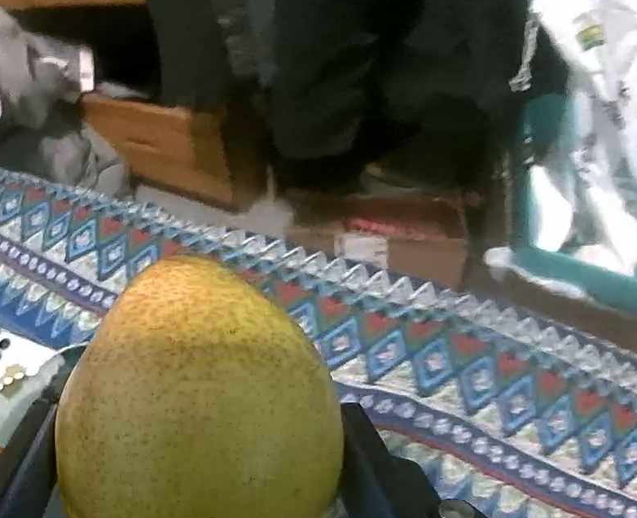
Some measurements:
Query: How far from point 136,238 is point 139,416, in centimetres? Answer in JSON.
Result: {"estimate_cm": 36.4}
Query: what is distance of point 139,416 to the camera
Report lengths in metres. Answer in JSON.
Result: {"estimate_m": 0.080}
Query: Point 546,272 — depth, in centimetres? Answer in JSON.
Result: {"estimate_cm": 45.4}
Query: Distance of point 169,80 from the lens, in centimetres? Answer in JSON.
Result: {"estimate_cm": 61.4}
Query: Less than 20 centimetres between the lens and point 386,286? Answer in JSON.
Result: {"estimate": false}
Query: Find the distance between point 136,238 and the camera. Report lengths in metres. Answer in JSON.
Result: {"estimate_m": 0.417}
